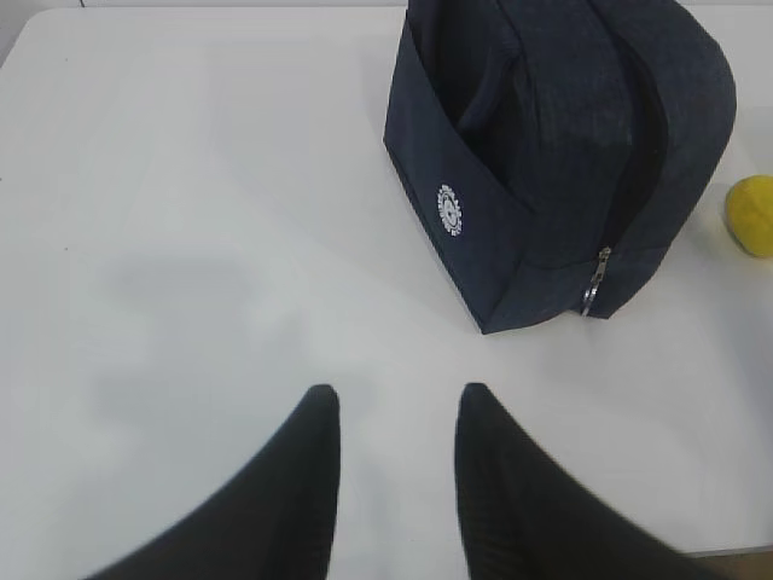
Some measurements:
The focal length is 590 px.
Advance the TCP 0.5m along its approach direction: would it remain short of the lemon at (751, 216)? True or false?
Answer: False
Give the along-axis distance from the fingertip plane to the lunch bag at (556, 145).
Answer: Looks like 0.161m.
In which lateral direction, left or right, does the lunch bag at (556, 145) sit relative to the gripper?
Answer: Should be right.
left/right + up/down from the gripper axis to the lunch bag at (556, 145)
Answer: Go 0.070m to the right and 0.034m up.
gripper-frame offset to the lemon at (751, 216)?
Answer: You'd move 0.244m to the right, 0.034m down and 0.296m forward.
